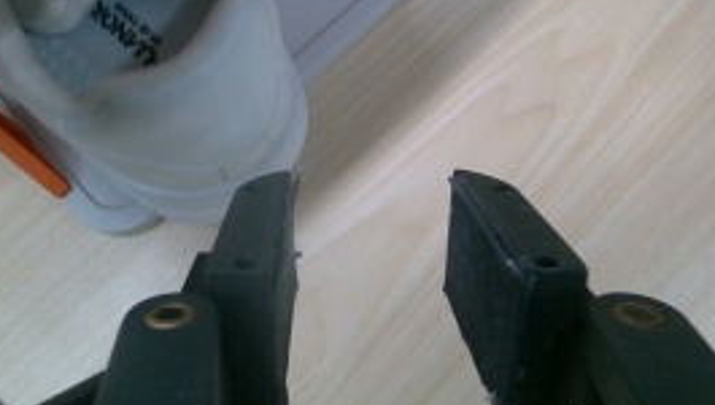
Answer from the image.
Where along the depth axis is pixel (244, 336), counting from the camera in meters? Reply in plain English.
Pixel (244, 336) appears at a camera distance of 0.078 m.
Where along the depth axis is pixel (411, 98), counting from the camera in meters? Reply in plain English.
Pixel (411, 98) appears at a camera distance of 0.262 m.
Where along the depth axis is pixel (627, 1), counting from the camera in meters? Reply in plain English.
Pixel (627, 1) appears at a camera distance of 0.278 m.
Where along the depth axis is pixel (497, 76), counting from the camera in meters? Reply in plain English.
Pixel (497, 76) appears at a camera distance of 0.266 m.
Where along the depth axis is pixel (373, 241), counting from the camera in meters? Reply in plain English.
Pixel (373, 241) appears at a camera distance of 0.250 m.
Where along the depth axis is pixel (76, 133), counting from the camera in meters? Reply in plain English.
Pixel (76, 133) appears at a camera distance of 0.166 m.
